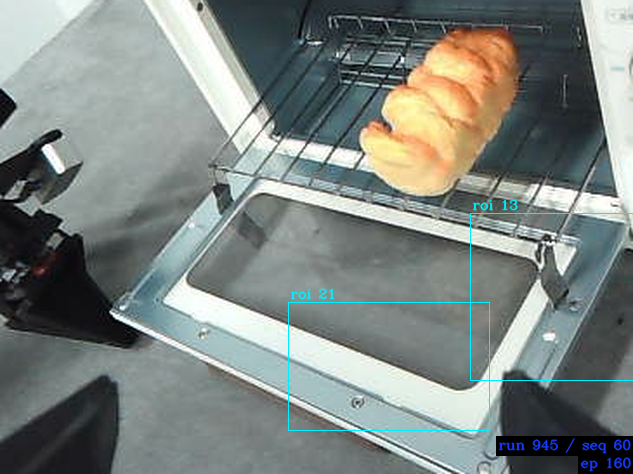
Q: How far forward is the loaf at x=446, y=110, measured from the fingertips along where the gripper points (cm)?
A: 30
